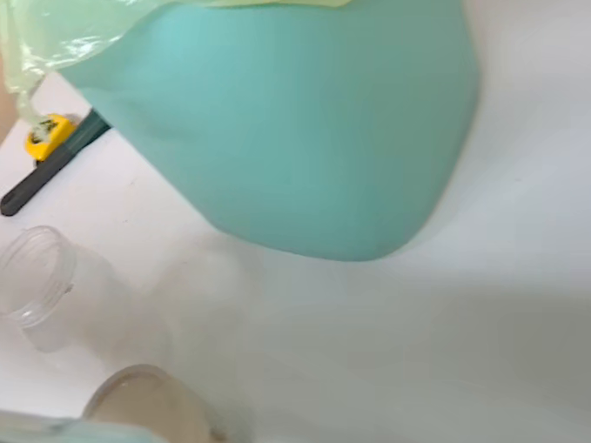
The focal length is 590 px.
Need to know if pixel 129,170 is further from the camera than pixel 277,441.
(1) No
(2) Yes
2
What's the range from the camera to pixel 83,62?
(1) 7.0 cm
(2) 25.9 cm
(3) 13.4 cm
2
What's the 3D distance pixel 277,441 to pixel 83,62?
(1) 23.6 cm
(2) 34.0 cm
1
